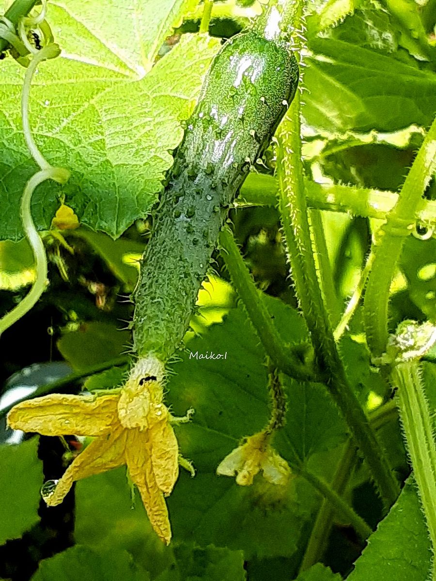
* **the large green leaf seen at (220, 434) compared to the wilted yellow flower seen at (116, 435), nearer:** The wilted yellow flower.
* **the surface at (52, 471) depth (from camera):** 0.534 m.
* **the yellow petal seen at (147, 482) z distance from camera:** 0.311 m.
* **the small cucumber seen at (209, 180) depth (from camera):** 0.322 m.
